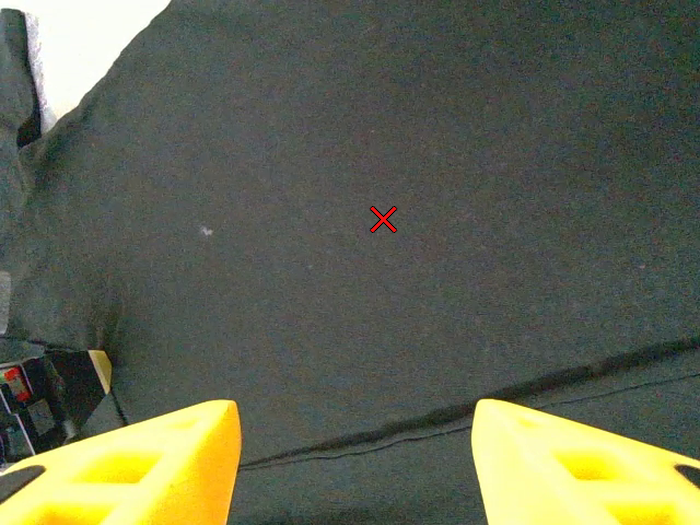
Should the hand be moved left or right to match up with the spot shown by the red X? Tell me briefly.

Right for the spot shown by the red X.

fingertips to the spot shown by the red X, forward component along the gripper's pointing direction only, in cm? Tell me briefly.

Close to 11.3 cm.

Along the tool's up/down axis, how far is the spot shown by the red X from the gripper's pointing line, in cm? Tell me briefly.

0.4 cm up in the tool frame.

